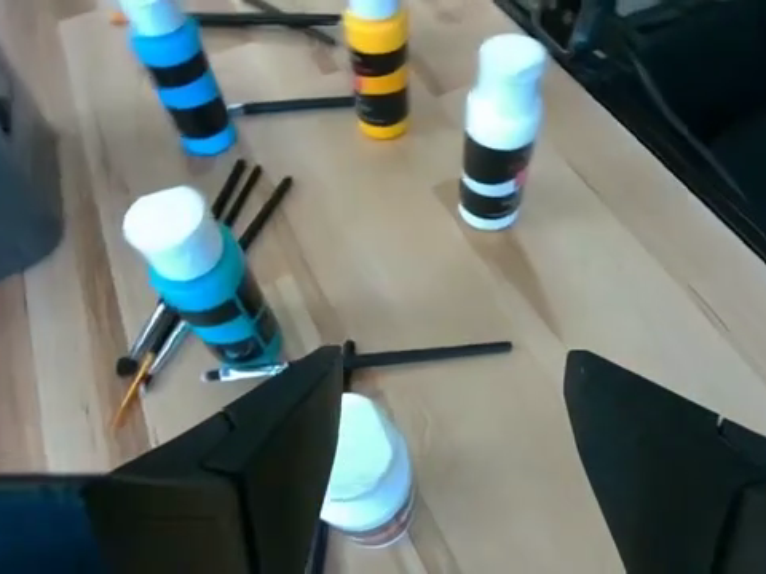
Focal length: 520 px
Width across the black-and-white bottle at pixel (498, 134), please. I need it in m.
Around 0.033 meters
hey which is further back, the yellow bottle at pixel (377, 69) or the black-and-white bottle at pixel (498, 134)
The yellow bottle
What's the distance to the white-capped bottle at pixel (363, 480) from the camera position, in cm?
Around 12.3 centimeters
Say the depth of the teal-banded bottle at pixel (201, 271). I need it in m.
Around 0.181 meters
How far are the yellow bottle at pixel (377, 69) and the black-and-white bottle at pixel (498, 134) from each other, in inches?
Around 3.6 inches
